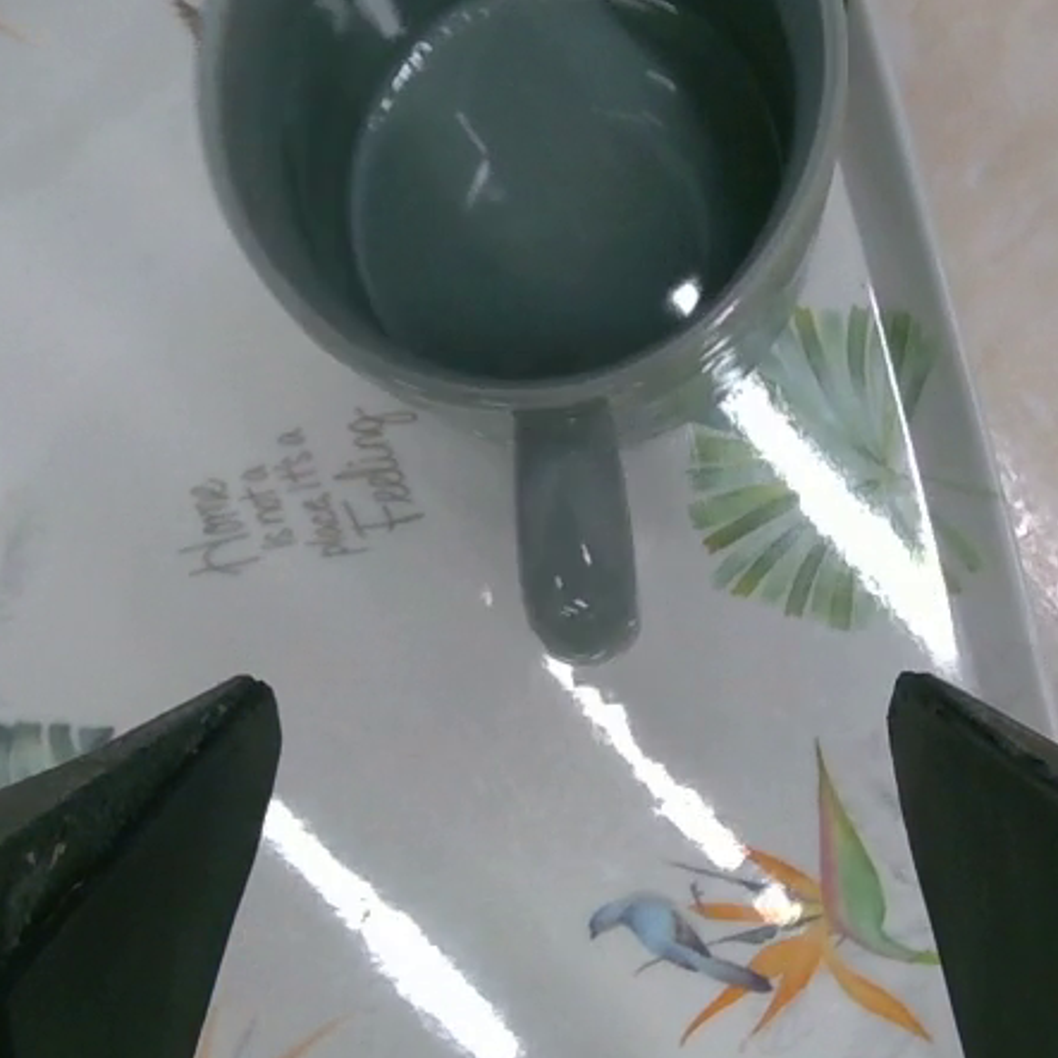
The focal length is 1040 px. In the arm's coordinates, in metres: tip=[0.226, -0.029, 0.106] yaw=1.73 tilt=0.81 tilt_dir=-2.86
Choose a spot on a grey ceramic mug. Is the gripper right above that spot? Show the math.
Grey ceramic mug: at (521, 151)
Spot straight below the gripper: (596, 674)
Gap right in the picture ≈ -0.024 m
Gap up in the picture ≈ 0.100 m
Picture right, in the arm's axes = (cos(yaw), sin(yaw)) = (cos(1.73), sin(1.73)) = (-0.159, 0.987)
Picture up, in the arm's axes = (-sin(yaw), cos(yaw)) = (-0.987, -0.159)
Move = gap right × picture right + gap up × picture up = -0.024 × (-0.159, 0.987) + 0.100 × (-0.987, -0.159) = (-0.095, -0.040) m
Goal = tip + move = (0.226, -0.029) + (-0.095, -0.040) = (0.131, -0.069) m
Distance to move = √((-0.095)² + (-0.040)²) = 0.103 m
Lined up (within 0.02 m)? 0.103 ≥ 0.02, so no
